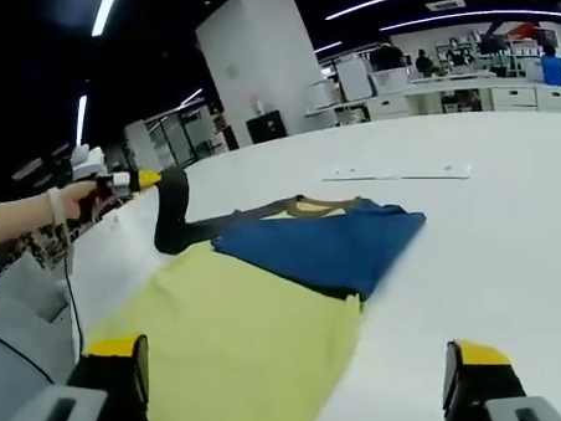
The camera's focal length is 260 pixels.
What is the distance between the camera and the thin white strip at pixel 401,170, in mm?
The camera is 443 mm from the thin white strip at pixel 401,170.
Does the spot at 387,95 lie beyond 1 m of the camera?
Yep
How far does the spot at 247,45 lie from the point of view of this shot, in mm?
Roughly 2604 mm from the viewpoint.
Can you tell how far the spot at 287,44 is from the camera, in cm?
Somewhere near 277.3 cm.
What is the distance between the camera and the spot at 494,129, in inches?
Roughly 18.7 in.
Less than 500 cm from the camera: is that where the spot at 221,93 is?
Yep
